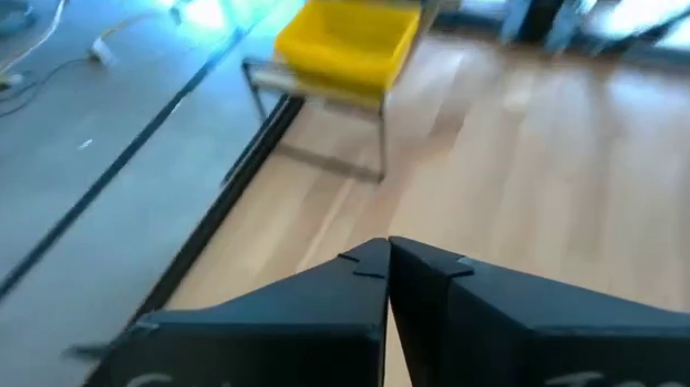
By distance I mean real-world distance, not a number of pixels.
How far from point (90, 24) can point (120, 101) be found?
38.56 inches

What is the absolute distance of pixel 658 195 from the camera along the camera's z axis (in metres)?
0.508

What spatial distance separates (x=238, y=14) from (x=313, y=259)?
2.468 m

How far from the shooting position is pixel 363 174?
584mm

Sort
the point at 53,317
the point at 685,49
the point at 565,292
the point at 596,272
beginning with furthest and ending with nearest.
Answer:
the point at 53,317, the point at 685,49, the point at 596,272, the point at 565,292

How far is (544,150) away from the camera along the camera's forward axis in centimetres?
57.0

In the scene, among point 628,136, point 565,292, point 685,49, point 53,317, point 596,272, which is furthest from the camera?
point 53,317

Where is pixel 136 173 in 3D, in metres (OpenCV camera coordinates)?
(-1.024, -0.101, 1.778)

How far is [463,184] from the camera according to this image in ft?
1.818

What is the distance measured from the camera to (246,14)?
247.1 centimetres

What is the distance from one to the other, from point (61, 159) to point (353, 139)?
6.434ft

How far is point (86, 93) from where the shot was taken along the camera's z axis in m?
2.175

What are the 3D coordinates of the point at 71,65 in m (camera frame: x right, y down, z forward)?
(-1.775, -0.830, 2.349)

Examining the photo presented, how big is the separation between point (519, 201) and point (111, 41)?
287.0 cm

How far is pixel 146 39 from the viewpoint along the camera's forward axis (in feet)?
7.983

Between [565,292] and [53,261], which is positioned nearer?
[565,292]

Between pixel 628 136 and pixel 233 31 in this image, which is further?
pixel 233 31

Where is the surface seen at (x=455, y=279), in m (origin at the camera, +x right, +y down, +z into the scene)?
(0.021, 0.016, 0.068)

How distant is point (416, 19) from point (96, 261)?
1.651 m

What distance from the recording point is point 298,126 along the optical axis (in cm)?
65.5

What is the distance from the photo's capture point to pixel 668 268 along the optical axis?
0.454m

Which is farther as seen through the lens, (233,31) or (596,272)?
(233,31)

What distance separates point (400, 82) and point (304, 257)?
387 mm
